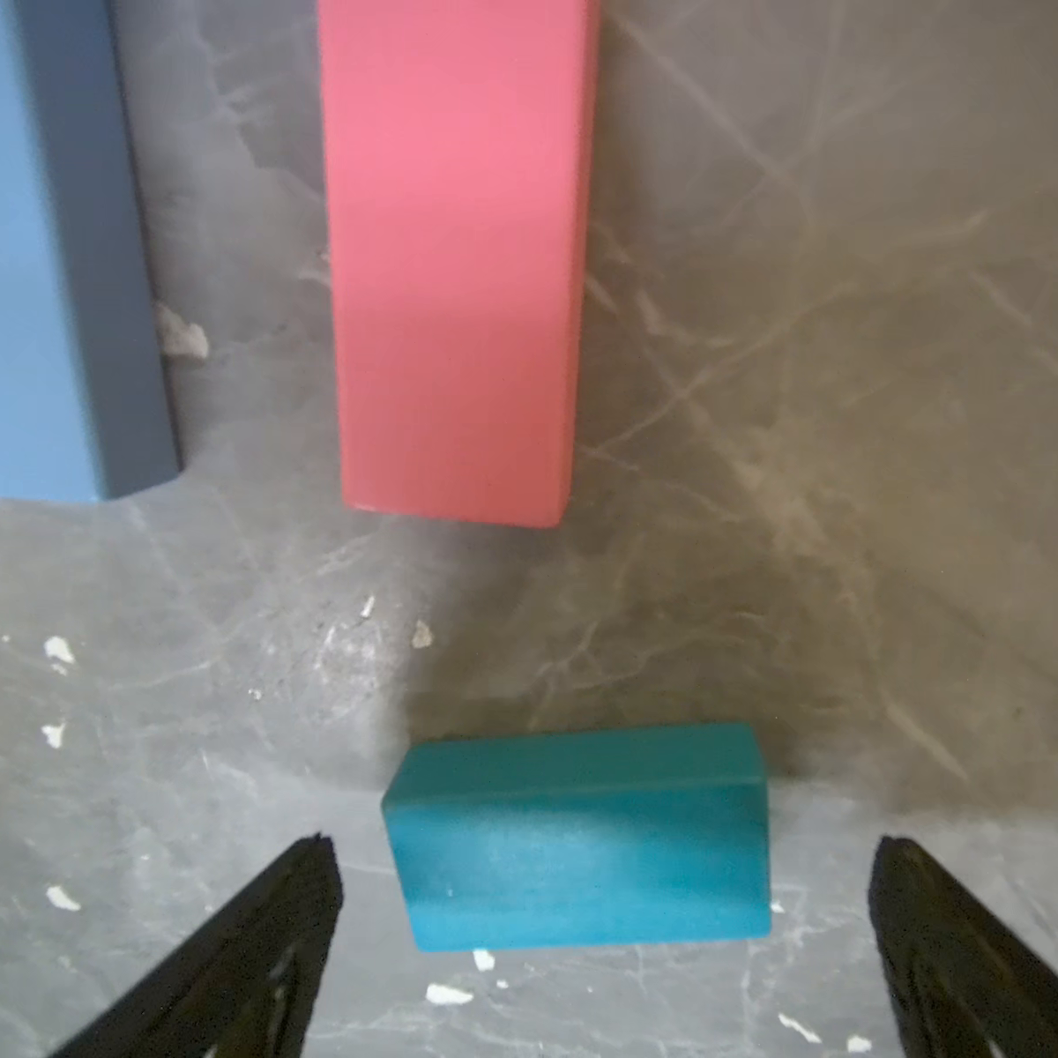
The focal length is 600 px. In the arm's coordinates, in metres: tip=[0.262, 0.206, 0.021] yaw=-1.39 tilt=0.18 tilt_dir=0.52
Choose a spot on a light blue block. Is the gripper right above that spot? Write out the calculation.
Light blue block: pixel (558, 839)
Spot straight below the gripper: (594, 872)
Gap right in the image ≈ -0.006 m
Gap up in the image ≈ 0.007 m
Image right, in the arm's axes = (cos(yaw), sin(yaw)) = (cos(-1.39), sin(-1.39)) = (0.180, -0.984)
Image up, in the arm's axes = (-sin(yaw), cos(yaw)) = (0.984, 0.180)
Move = gap right * image right + gap up * image up = -0.006 * (0.180, -0.984) + 0.007 * (0.984, 0.180) = (0.006, 0.007) m
Target = tip + move = (0.262, 0.206) + (0.006, 0.007) = (0.268, 0.213) m
Length of the move = sqrt(0.006^2 + 0.007^2) = 0.009 m
Lined up (within 0.02 m)? 0.009 < 0.02, so yes
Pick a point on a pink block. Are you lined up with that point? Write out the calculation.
Pink block: pixel (452, 82)
Spot straight below the gripper: (594, 872)
Gap right in the image ≈ -0.017 m
Gap up in the image ≈ 0.101 m
Image right, in the arm's axes = (cos(yaw), sin(yaw)) = (cos(-1.39), sin(-1.39)) = (0.180, -0.984)
Image up, in the arm's axes = (-sin(yaw), cos(yaw)) = (0.984, 0.180)
Move = gap right * image right + gap up * image up = -0.017 * (0.180, -0.984) + 0.101 * (0.984, 0.180) = (0.096, 0.035) m
Target = tip + move = (0.262, 0.206) + (0.096, 0.035) = (0.358, 0.241) m
Length of the move = sqrt(0.096^2 + 0.035^2) = 0.102 m
Lined up (within 0.02 m)? 0.102 >= 0.02, so no
